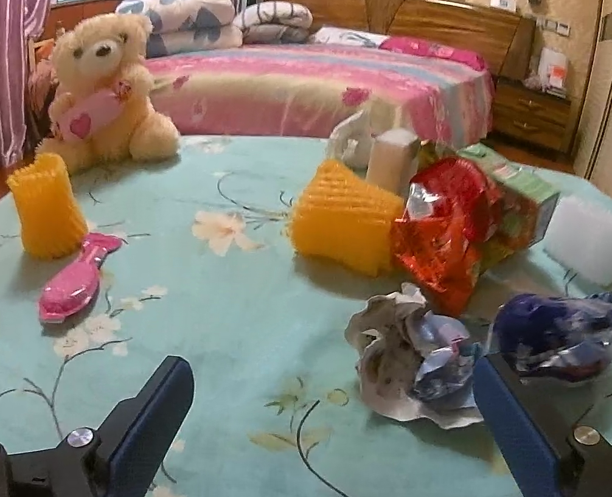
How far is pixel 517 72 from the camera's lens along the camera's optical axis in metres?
1.968

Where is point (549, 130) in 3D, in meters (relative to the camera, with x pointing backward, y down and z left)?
(-1.944, -0.738, -1.470)

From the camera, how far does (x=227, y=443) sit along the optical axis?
0.181 metres

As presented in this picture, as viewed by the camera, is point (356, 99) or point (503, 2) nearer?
point (356, 99)

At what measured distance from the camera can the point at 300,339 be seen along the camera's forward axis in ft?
0.796

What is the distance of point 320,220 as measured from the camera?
0.284 m

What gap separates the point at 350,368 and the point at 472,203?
0.135 m

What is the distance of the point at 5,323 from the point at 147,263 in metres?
0.137

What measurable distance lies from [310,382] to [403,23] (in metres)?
2.698

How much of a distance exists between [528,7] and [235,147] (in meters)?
2.527

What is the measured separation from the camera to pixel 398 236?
24.8 cm

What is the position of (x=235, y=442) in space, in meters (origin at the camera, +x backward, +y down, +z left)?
(-0.181, 0.100, 0.038)

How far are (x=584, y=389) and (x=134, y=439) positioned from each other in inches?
10.36

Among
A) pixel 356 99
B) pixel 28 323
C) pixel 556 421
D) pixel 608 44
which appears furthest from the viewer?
pixel 608 44

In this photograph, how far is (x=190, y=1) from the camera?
4.813 ft

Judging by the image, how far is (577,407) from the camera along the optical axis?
188 mm

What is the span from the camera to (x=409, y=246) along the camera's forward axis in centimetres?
24.4

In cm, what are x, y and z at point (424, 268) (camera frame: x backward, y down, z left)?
(-23.4, 1.2, -7.4)

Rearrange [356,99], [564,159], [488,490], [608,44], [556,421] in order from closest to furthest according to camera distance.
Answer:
[556,421]
[488,490]
[356,99]
[608,44]
[564,159]

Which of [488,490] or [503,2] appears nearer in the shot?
[488,490]

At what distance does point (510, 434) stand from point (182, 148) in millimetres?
528

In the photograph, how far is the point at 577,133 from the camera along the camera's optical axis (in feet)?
6.305

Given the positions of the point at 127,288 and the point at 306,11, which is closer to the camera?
the point at 127,288
